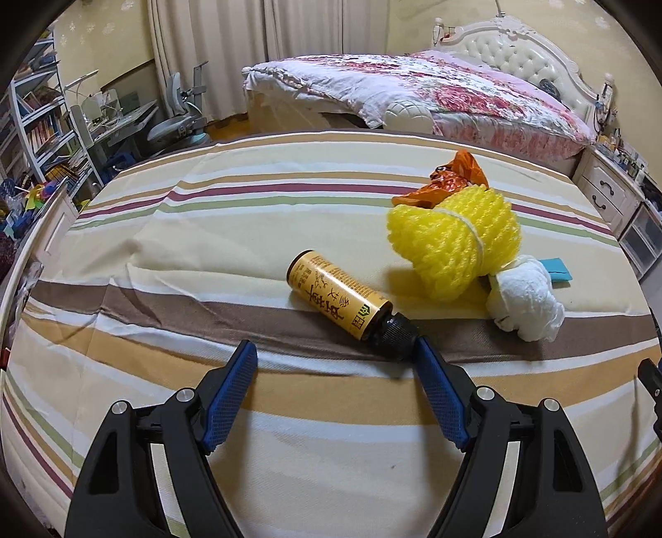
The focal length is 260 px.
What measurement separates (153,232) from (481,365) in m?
0.26

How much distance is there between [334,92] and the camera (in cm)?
49.4

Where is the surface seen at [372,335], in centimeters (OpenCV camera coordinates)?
(1.7, 2.6, 11.3)

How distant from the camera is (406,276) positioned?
14.7cm

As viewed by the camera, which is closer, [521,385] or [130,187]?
[521,385]

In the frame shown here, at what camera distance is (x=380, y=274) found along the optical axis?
0.486ft

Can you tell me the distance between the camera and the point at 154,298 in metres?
0.14

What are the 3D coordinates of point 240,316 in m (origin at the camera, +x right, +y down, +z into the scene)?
(-0.052, 0.021, 0.134)

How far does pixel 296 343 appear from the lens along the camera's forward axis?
0.12m

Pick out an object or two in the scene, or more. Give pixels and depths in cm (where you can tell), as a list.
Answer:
- foam net (453, 242)
- bed (414, 91): 41.8 cm
- crumpled wrapper (449, 184): 15.4 cm
- bottle (339, 300): 11.6 cm
- mattress (174, 248): 16.8 cm
- tissue wad (526, 300): 9.8 cm

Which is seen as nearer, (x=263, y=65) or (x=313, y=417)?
(x=313, y=417)

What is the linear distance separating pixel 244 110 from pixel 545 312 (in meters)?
2.84

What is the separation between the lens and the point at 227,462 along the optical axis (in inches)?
3.42

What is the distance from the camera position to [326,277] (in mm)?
122

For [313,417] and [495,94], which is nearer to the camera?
[313,417]

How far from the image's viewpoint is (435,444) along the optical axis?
90mm

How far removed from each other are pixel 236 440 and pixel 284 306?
7.6 centimetres
